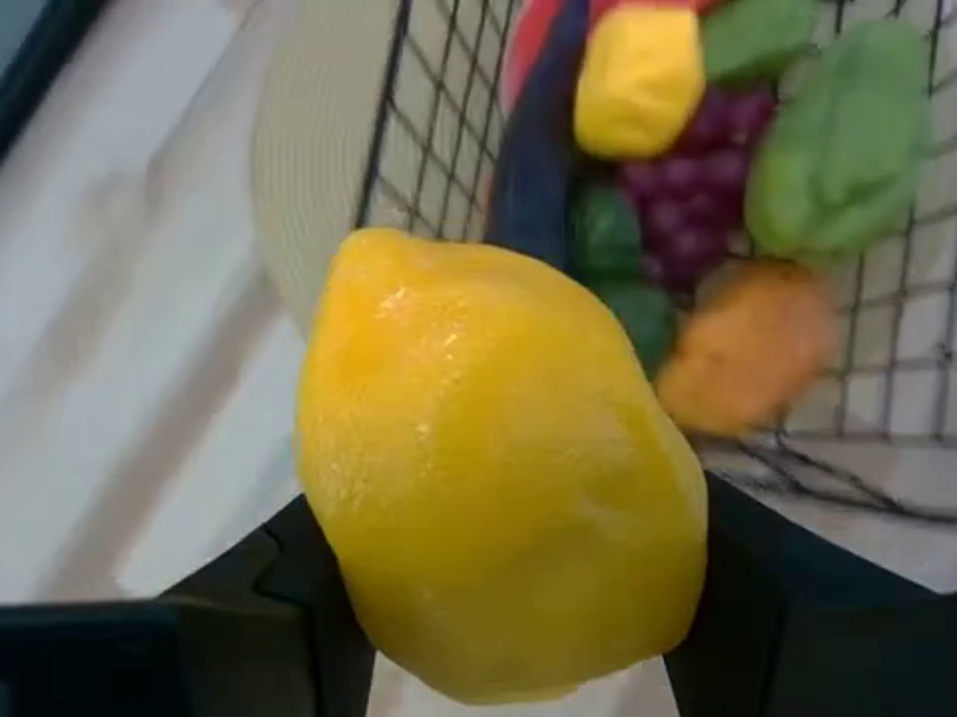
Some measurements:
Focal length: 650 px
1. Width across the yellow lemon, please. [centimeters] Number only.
4.3
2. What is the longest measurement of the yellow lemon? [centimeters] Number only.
6.2
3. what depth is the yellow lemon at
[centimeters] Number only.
7.3
